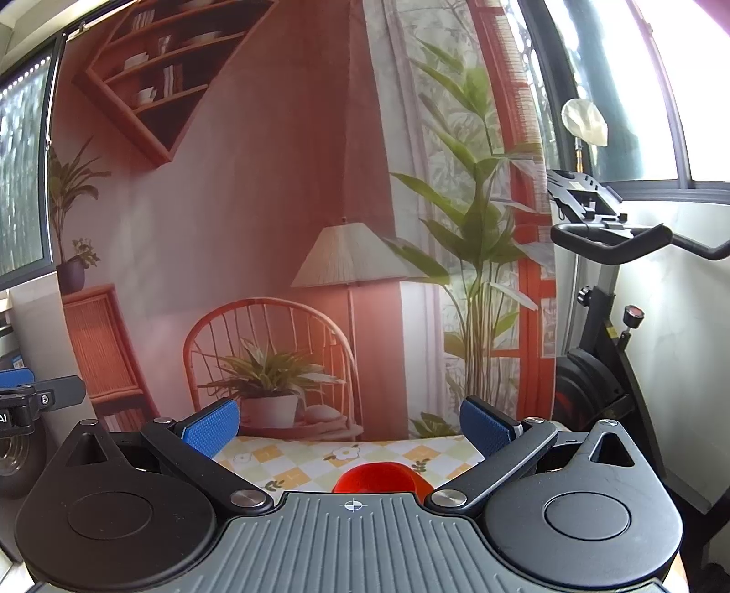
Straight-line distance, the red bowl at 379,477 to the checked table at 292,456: 9.3 inches.
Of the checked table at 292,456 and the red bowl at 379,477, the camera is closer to the red bowl.
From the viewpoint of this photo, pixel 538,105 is 42.2 inches away.
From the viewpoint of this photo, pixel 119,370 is 29.5 inches away.
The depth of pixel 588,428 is 27.0 inches.
